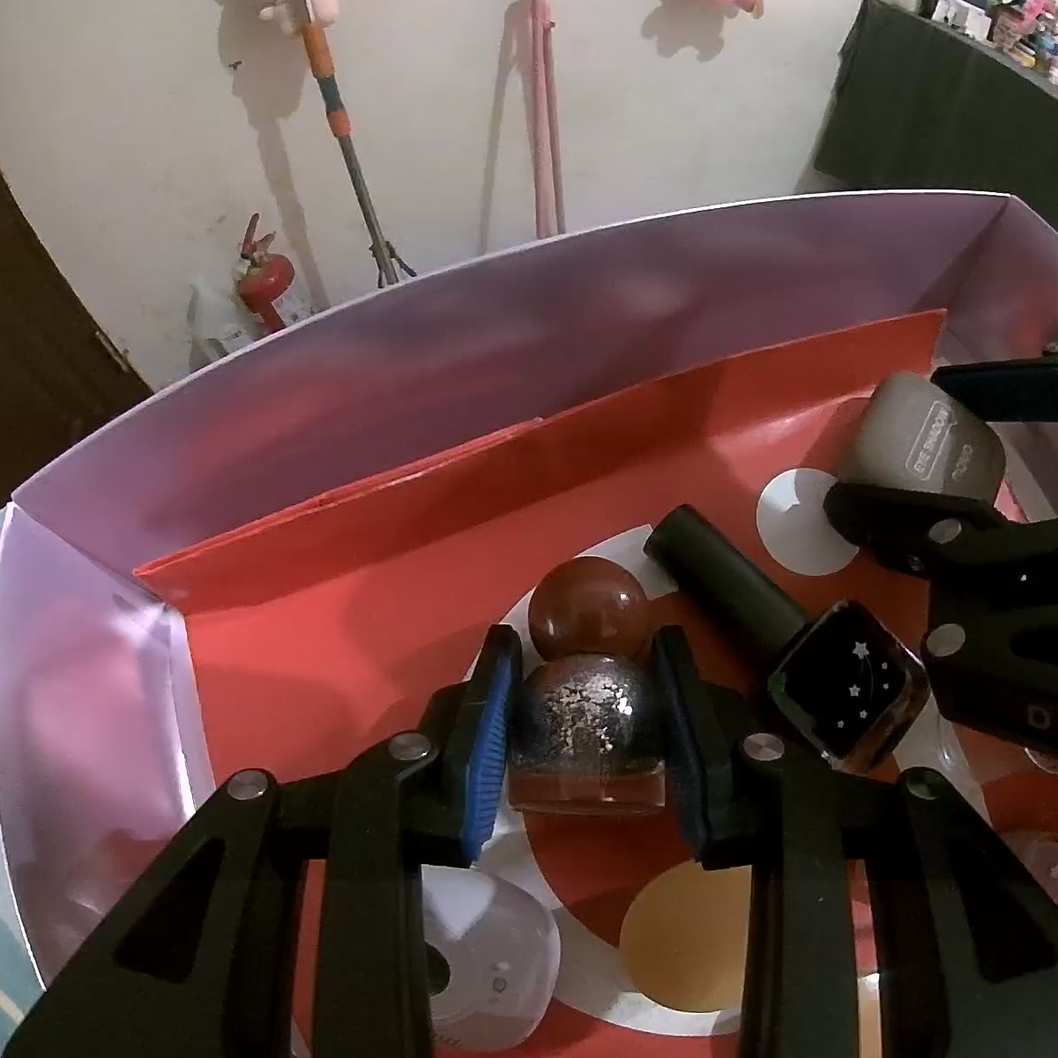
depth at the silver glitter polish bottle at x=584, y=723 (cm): 9.2
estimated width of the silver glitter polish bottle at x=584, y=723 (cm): 2.5
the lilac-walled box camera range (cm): 11.5
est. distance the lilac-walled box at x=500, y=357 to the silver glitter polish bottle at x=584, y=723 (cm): 7.7
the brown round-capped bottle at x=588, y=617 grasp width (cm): 2.4
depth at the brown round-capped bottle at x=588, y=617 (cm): 10.9
